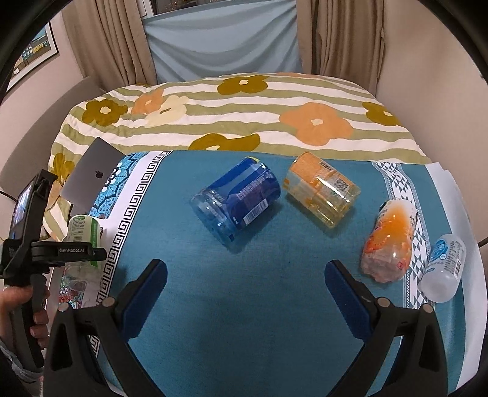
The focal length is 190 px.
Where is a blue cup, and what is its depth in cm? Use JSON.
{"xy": [238, 200], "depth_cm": 18.1}
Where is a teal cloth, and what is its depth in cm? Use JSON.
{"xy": [244, 305], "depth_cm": 18.0}
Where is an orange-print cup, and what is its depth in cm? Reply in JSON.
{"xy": [390, 241], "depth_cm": 14.1}
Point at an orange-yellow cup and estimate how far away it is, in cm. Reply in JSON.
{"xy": [320, 189], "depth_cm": 18.3}
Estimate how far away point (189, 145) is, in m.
0.62
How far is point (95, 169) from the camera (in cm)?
50.8
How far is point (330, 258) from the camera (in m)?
0.19
